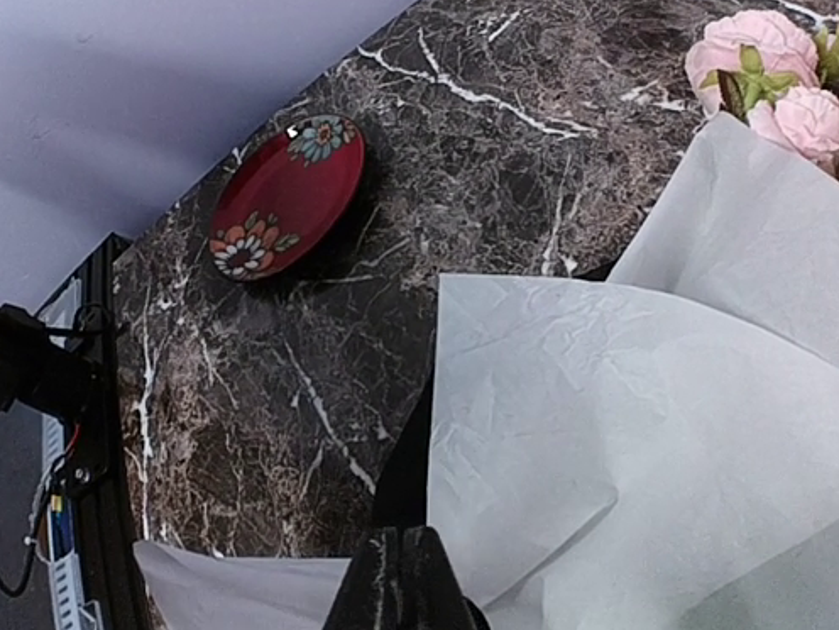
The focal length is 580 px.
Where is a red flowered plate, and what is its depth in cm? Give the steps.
Position in the image: (286, 197)
Edges: (216, 267), (356, 127)
Size in pixels = sqrt((356 - 216)^2 + (267 - 127)^2) = 198 px
Actual size: about 15.6 cm
Depth = focal length * actual size / size in pixels = 580 * 15.6 / 198 = 45.7 cm
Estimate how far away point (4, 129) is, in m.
0.499
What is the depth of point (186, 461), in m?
0.379
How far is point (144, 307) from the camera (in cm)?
50.9
